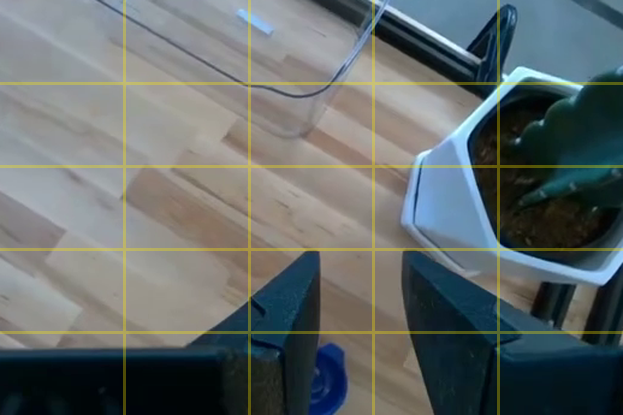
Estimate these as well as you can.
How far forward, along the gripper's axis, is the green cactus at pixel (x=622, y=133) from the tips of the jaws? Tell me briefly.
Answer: The green cactus at pixel (x=622, y=133): 7.2 cm.
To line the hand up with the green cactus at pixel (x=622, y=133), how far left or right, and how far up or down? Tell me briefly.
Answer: Correction is 11.7 cm to the right and 2.4 cm up.
